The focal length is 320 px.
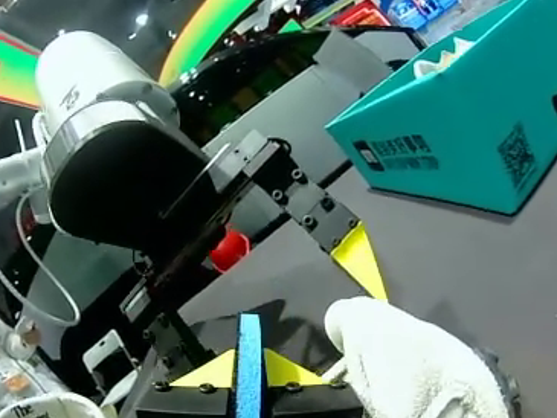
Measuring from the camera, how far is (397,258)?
13.07 inches

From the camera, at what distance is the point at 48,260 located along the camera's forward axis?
238.0 centimetres

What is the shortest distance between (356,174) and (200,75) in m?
2.09

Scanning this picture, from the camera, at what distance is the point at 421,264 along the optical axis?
290mm

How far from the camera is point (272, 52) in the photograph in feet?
8.20

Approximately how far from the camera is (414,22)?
6.13 metres

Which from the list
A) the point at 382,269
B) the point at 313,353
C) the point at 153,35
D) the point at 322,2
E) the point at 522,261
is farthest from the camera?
the point at 322,2

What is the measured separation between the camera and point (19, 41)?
355.8 cm

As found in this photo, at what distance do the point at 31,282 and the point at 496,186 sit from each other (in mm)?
3607

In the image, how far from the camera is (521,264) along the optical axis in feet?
0.62

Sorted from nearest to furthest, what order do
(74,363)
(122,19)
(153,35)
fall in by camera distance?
(74,363) → (122,19) → (153,35)

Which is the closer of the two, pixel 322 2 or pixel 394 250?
pixel 394 250

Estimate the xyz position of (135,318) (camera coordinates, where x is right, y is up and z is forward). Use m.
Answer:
(-0.083, -0.063, 0.167)

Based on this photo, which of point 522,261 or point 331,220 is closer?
point 331,220

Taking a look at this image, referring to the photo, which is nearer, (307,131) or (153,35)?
(307,131)

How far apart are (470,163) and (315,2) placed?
7.95 meters

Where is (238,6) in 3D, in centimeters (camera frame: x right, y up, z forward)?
(-71.4, 425.8, 580.1)

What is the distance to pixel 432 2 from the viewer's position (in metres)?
5.86

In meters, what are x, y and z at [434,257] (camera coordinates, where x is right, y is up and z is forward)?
(0.152, -0.043, 0.286)

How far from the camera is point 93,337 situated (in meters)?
2.40

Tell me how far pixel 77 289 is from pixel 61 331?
501 mm

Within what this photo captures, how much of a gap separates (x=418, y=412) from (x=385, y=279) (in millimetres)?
263

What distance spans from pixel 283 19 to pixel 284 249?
7.22m
